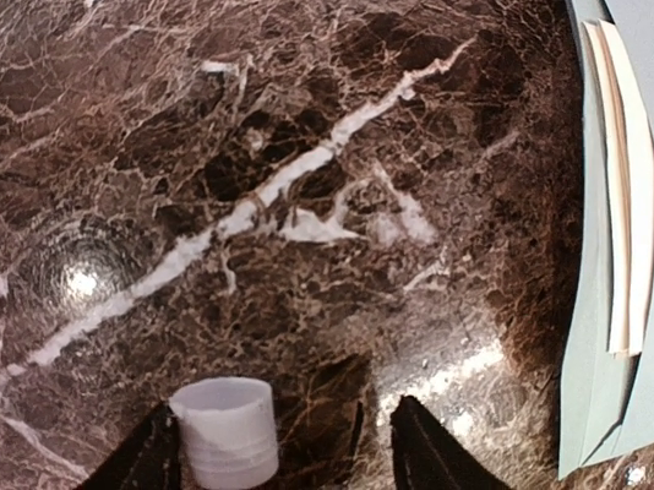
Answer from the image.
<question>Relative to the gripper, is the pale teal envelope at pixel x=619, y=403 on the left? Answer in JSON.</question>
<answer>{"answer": false}</answer>
